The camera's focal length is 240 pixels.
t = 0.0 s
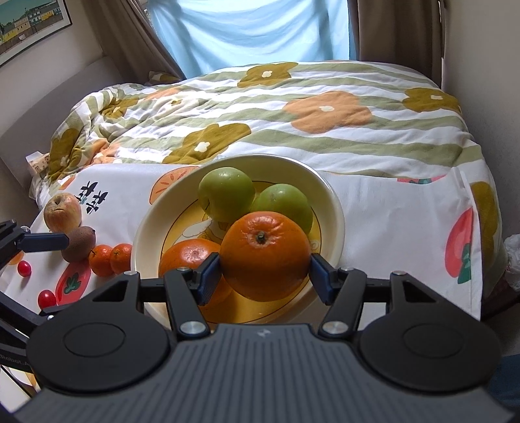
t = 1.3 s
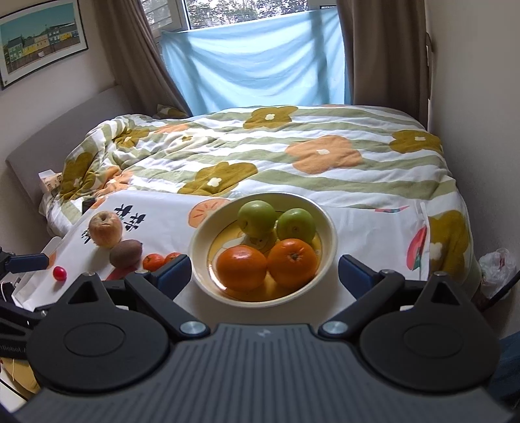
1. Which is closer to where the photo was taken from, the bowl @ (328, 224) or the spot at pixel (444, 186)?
bowl @ (328, 224)
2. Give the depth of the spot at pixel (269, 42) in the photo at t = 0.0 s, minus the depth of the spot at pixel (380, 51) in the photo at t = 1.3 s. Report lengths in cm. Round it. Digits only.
24
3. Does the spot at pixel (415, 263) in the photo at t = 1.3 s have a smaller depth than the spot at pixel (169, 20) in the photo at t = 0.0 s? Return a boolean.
True
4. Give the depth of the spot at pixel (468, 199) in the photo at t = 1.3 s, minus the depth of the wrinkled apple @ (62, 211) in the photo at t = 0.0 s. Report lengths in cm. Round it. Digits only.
45
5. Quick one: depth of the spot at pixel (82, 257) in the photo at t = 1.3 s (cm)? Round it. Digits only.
40
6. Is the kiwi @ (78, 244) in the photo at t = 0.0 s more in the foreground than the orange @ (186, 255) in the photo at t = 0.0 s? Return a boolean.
False
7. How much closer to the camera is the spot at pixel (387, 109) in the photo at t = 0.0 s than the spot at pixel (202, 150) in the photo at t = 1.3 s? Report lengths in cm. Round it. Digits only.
44
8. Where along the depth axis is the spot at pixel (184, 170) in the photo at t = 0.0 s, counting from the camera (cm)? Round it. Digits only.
35
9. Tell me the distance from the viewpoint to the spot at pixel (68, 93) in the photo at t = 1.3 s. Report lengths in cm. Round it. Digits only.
115
